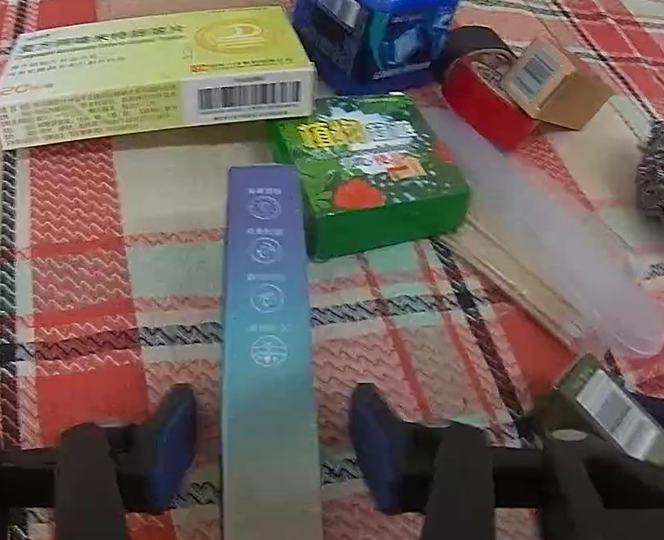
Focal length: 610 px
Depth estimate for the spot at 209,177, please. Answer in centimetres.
I'd estimate 22.0 centimetres.
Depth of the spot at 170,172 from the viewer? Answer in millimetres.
Estimated at 217 millimetres.
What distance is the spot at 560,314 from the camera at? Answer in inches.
Around 8.2 inches.
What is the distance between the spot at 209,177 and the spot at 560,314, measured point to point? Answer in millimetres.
Approximately 138 millimetres.
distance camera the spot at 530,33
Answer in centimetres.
Looks like 35.6 centimetres.
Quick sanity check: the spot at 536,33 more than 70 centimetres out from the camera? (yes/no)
no
